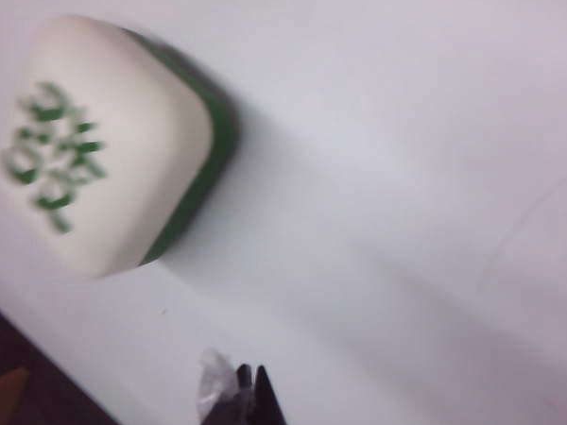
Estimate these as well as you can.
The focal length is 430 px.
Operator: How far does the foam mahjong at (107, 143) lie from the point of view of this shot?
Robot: 17.3 cm.
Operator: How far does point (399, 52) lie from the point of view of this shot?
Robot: 17.3 cm.
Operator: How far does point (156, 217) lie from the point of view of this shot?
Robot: 18.6 cm.
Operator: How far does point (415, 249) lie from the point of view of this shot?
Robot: 18.5 cm.
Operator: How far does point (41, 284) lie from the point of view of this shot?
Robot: 29.2 cm.
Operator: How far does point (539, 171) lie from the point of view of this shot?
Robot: 16.0 cm.
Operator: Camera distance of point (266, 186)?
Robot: 21.0 cm.
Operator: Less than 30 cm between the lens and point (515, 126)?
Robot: Yes.
